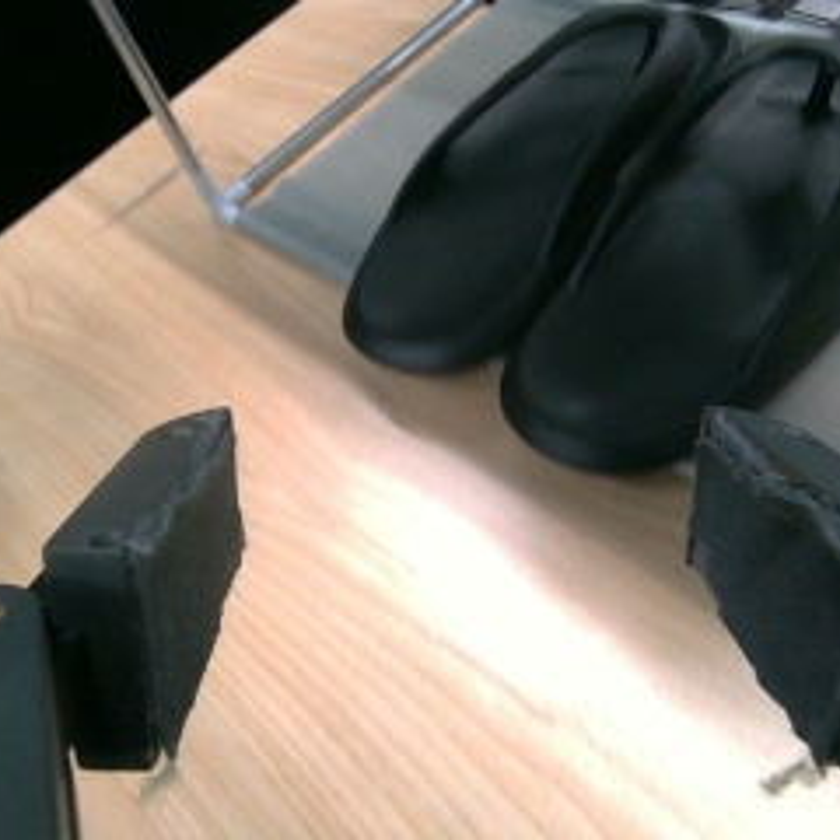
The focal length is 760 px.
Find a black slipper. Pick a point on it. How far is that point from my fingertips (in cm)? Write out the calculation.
Where the fingertips would meet: pixel (464, 463), depth ≈ 11.2 cm
Black slipper: pixel (789, 183), depth ≈ 30.9 cm
Forward = object depth − fingertip depth = 30.9 − 11.2 = 19.7 cm
Right of the fingertips ≈ 14.8 cm
Down from the fingertips ≈ -10.3 cm
Total distance = √(forward² + right² + down²) = √(19.7² + 14.8² + (-10.3)²) = 26.7 cm
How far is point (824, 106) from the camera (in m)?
0.332
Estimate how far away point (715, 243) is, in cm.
30.3
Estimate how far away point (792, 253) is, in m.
0.287
